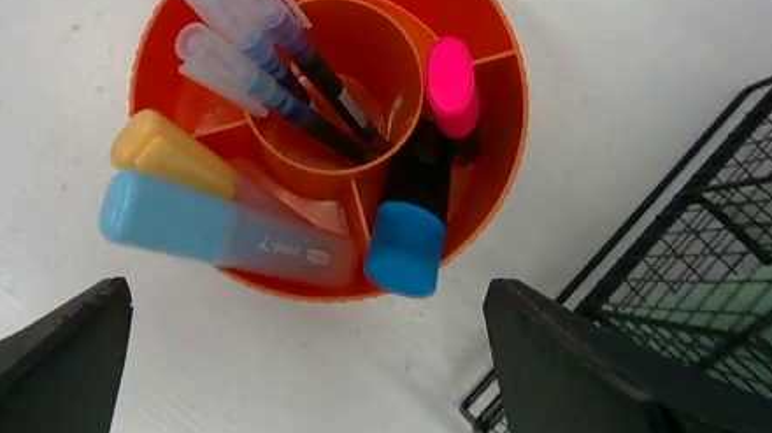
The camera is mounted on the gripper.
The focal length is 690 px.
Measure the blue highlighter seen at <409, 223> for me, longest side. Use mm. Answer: 62
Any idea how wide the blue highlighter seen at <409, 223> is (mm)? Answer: 23
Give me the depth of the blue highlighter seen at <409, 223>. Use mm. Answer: 239
